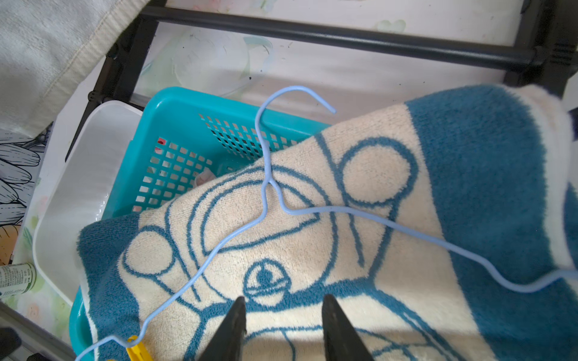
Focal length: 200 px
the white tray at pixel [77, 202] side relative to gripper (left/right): left
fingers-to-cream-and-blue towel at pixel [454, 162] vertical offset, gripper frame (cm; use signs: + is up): 5.0
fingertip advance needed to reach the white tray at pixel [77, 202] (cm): 20.1
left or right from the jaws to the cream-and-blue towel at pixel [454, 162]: right
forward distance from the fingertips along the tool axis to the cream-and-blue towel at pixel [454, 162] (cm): 4.6
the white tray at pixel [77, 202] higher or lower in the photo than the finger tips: higher
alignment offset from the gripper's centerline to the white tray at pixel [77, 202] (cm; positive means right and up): [-31.6, -6.6]
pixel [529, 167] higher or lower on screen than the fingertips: higher
